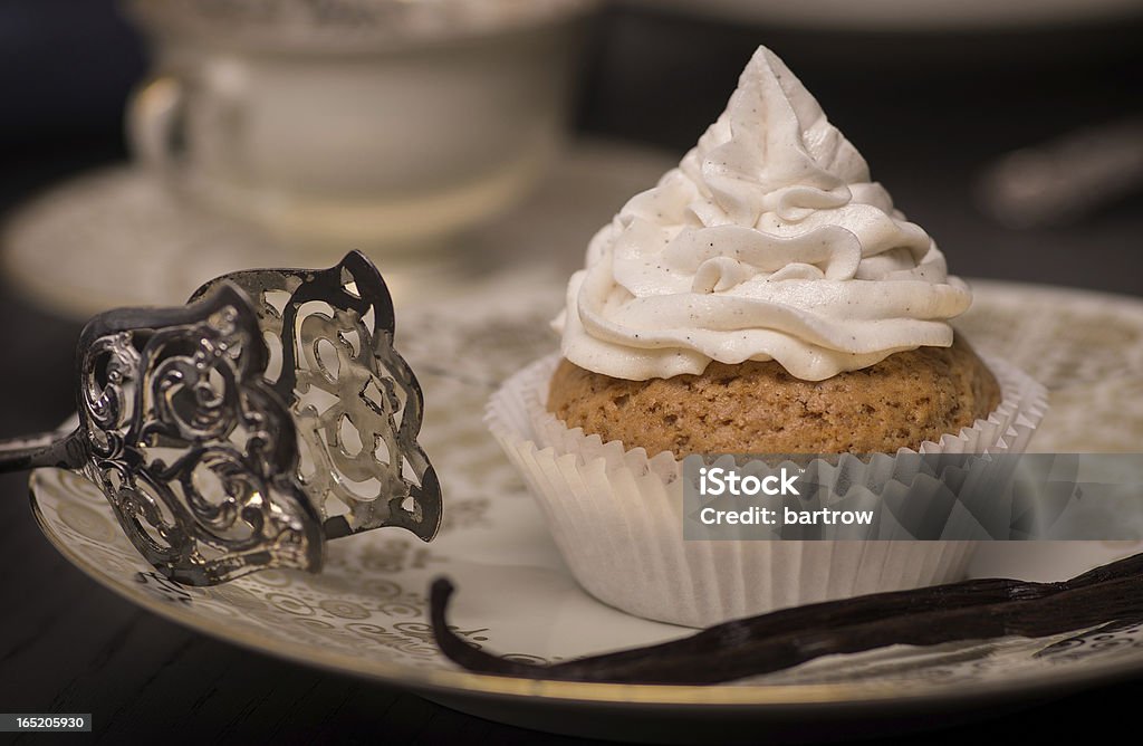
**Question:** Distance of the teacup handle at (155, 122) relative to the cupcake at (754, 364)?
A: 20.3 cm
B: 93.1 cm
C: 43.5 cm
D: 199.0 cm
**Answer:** A

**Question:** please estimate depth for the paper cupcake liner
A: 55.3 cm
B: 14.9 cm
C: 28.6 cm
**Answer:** C

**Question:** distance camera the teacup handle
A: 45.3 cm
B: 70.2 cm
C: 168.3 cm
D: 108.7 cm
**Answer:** A

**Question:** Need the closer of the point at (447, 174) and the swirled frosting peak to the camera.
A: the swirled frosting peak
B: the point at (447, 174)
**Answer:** A

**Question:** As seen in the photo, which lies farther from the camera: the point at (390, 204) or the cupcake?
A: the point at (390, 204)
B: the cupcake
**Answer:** A

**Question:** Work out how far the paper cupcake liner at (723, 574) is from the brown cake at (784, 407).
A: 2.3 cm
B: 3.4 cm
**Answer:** A

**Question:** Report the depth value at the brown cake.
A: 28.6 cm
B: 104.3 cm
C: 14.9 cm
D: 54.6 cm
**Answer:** A

